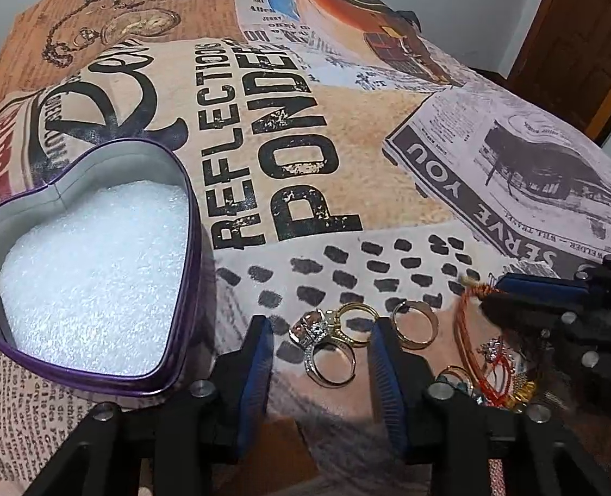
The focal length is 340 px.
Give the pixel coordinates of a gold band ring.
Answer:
[412,326]

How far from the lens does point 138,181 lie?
0.394 ft

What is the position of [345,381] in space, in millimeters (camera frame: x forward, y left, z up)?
(117, -15, -50)

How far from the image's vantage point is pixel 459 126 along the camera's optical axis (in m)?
0.222

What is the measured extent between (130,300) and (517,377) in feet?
0.535

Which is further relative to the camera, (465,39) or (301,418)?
(465,39)

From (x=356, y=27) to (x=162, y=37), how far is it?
31.8cm

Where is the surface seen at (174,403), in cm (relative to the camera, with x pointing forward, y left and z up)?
(7.4, 3.4, -4.0)

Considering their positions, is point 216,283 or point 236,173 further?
point 236,173

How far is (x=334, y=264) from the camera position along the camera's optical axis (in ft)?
0.481

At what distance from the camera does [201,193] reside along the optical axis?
0.155 m

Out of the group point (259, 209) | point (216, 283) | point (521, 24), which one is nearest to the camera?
point (216, 283)

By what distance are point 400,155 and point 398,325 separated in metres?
0.106

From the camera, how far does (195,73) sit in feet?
0.620

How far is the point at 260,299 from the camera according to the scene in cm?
13.0

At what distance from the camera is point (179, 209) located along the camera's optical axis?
111 mm

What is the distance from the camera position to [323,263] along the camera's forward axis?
145 mm

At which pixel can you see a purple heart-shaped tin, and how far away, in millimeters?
[83, 274], 97 millimeters

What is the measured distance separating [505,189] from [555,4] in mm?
2045
